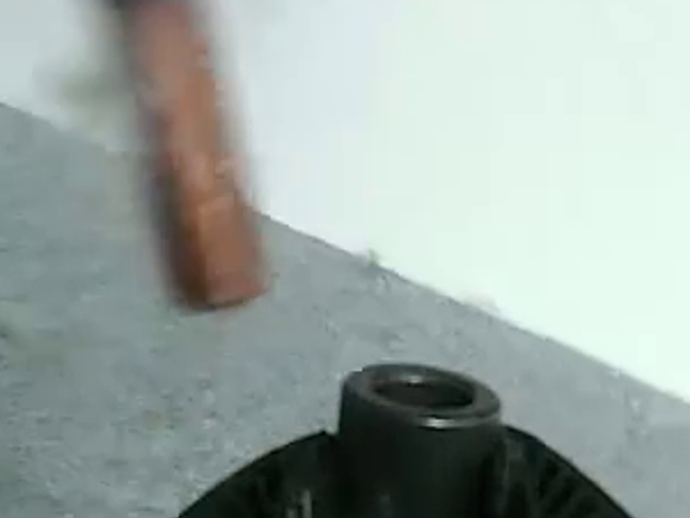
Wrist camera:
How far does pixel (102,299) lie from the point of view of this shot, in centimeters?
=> Around 40.1 centimeters.
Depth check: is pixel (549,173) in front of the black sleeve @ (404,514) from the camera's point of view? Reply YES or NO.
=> NO.
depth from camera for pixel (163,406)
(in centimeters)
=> Around 34.5 centimeters.
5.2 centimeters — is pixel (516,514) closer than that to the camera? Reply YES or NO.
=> NO.
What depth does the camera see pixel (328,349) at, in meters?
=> Around 0.400 meters.
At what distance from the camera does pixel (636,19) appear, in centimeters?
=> Around 41.2 centimeters.
